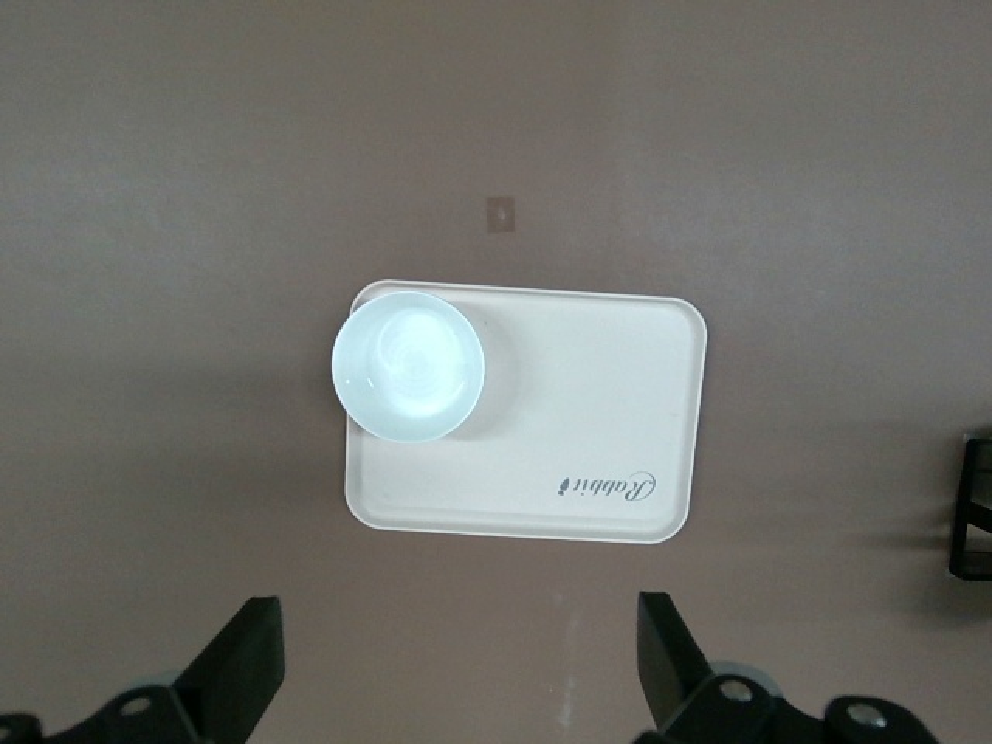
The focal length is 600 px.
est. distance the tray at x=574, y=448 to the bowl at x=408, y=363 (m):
0.164
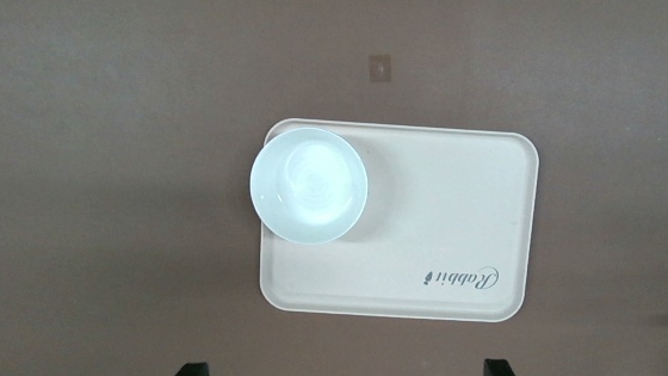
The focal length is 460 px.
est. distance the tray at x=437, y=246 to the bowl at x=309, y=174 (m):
0.167
